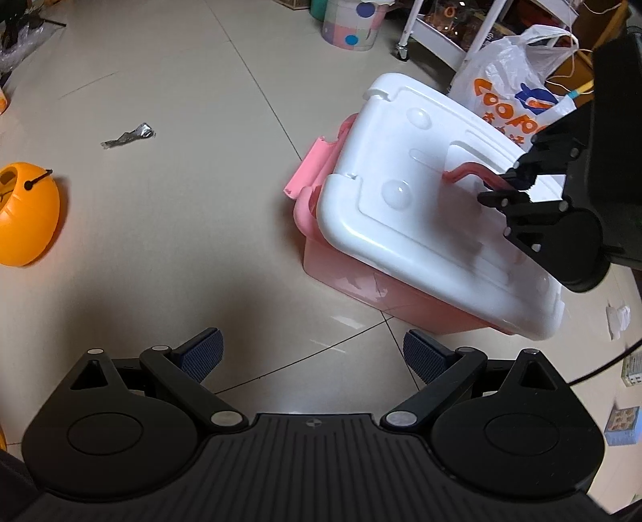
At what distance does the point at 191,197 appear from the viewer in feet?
1.39

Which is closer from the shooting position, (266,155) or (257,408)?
(257,408)

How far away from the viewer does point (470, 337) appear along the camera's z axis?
1.320 ft

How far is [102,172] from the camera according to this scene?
41.6 cm

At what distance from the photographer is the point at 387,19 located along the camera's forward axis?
2.717 ft

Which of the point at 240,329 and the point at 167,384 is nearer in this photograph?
the point at 167,384

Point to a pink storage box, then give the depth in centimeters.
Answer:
[361, 276], 32.0 centimeters

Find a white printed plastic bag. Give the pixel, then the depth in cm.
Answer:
(517, 96), 39.6 cm

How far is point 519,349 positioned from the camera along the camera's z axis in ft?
1.29

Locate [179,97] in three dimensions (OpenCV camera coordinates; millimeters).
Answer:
(-279, -338, 508)

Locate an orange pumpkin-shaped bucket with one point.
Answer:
(24, 212)

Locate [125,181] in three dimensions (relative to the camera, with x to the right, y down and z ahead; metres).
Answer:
(-0.315, -0.132, 0.416)

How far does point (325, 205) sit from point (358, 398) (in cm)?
26.3

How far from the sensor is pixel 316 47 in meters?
0.65

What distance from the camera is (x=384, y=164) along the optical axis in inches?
8.67

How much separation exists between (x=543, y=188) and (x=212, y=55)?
0.75 metres

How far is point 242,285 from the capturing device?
0.39m

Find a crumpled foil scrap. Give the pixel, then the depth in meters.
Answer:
(128, 136), 0.445 meters

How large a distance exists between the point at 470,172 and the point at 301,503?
9.14 inches

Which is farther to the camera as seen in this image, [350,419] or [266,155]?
[266,155]

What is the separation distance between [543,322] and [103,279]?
0.54 m

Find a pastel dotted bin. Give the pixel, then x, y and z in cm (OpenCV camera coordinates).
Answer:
(351, 22), at (9.9, -62.0, 58.9)
